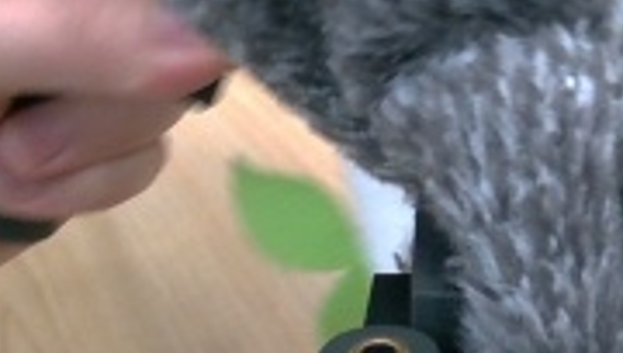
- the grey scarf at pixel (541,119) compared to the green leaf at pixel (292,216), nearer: The grey scarf
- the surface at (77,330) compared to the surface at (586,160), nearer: The surface at (586,160)
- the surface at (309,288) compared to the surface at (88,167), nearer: The surface at (88,167)
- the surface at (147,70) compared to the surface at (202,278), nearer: The surface at (147,70)
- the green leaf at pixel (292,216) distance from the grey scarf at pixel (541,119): 221 millimetres
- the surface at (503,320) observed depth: 71 millimetres
